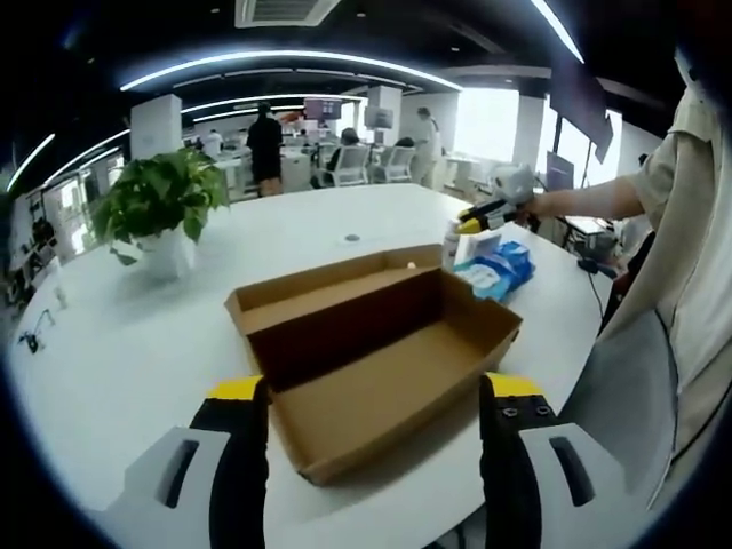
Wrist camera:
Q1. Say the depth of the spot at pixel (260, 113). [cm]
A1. 205.4cm

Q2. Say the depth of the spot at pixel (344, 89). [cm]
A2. 521.9cm

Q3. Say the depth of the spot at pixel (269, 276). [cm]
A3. 46.6cm

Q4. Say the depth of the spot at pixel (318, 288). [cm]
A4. 41.7cm

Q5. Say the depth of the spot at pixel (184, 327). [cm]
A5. 31.5cm

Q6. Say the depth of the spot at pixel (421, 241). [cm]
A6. 64.8cm

